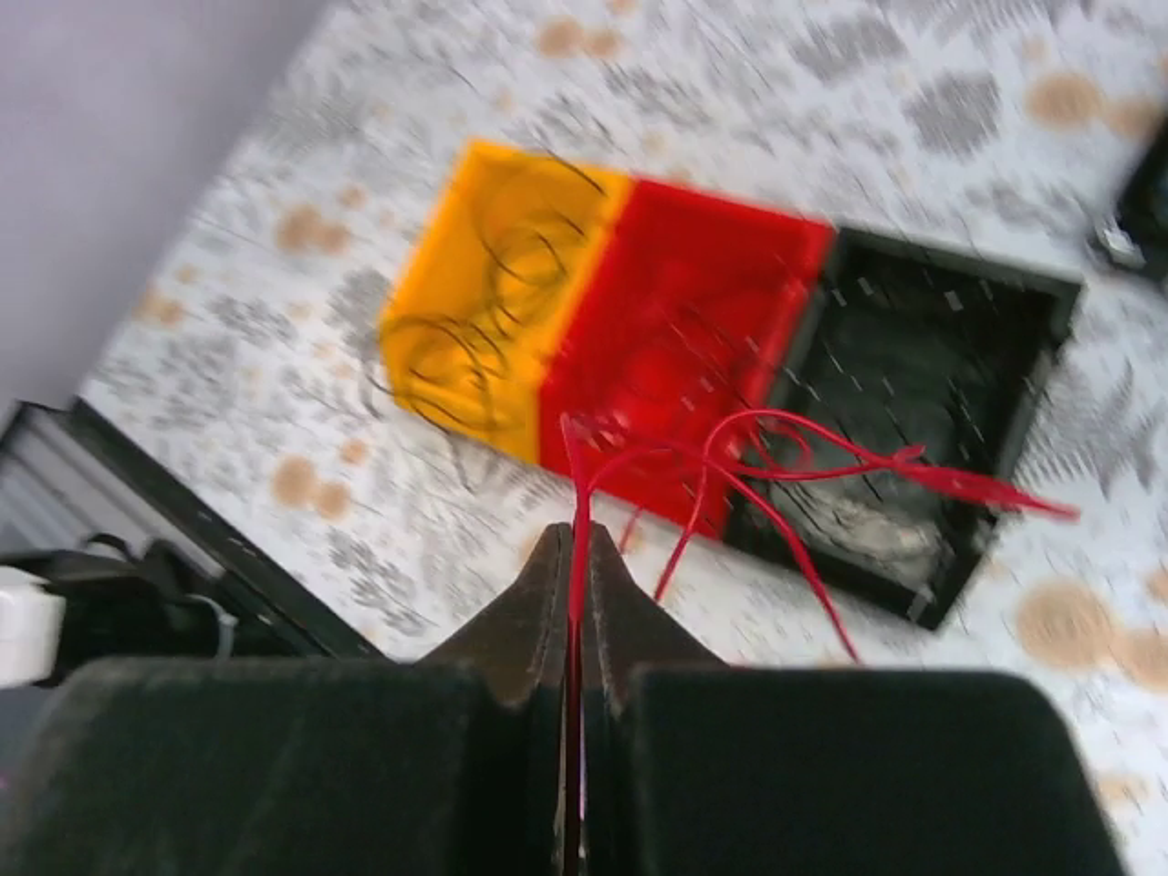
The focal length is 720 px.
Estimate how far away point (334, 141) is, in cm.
61.6
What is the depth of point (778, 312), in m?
0.38
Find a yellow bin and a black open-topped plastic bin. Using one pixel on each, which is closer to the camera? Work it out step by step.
Yellow bin: pixel (477, 318), depth ≈ 51.6 cm
Black open-topped plastic bin: pixel (926, 345), depth ≈ 41.6 cm
Comparison: 41.6 < 51.6
Answer: black open-topped plastic bin
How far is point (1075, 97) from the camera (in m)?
0.43
